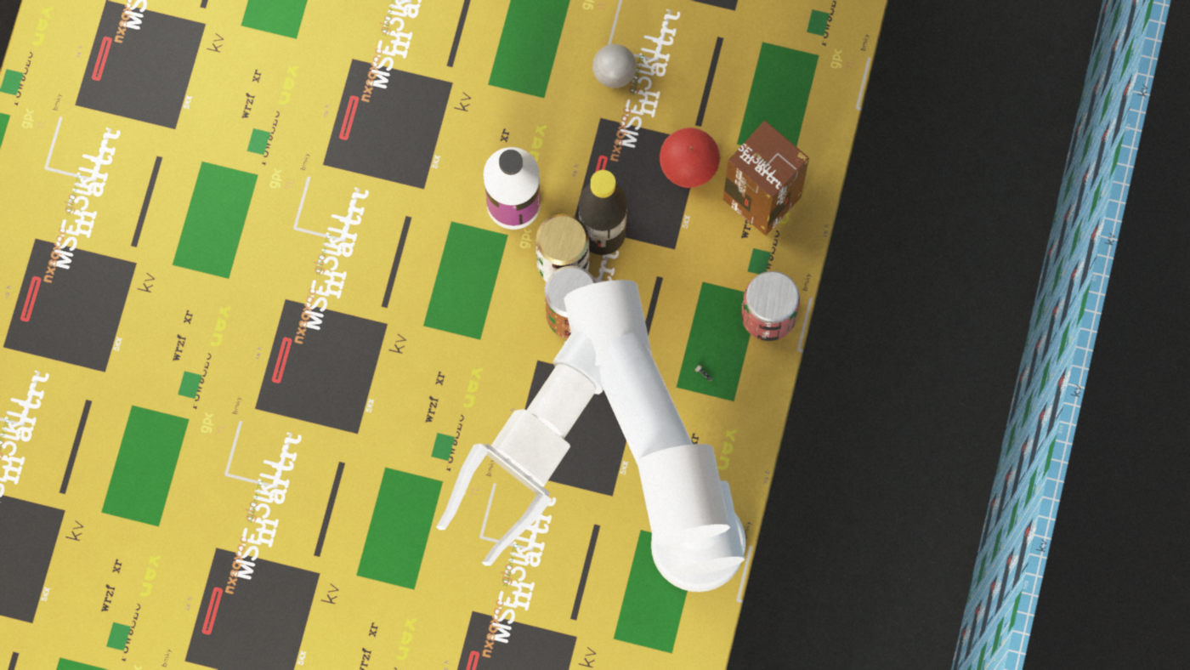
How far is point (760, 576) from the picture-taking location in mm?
5163

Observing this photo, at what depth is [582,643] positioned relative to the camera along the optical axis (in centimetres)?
448.9

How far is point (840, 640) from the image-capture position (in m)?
5.14

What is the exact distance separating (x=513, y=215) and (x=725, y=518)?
0.60m

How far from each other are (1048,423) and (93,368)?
1.20 m

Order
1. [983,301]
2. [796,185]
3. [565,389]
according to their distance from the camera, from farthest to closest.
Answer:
[983,301] > [796,185] > [565,389]

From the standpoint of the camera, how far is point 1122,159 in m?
4.31

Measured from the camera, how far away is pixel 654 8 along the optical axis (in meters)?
4.69

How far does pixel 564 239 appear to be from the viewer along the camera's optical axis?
4488mm

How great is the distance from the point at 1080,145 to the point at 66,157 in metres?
1.43

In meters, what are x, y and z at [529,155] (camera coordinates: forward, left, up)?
(4.500, 0.081, 0.225)

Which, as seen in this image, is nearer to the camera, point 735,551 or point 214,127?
point 735,551

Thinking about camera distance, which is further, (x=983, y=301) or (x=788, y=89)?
(x=983, y=301)

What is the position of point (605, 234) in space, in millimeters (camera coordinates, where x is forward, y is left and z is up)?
(4512, -13, 126)

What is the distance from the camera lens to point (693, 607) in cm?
450.0

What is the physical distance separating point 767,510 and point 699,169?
0.78 metres

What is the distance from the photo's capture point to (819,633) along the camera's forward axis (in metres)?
5.14
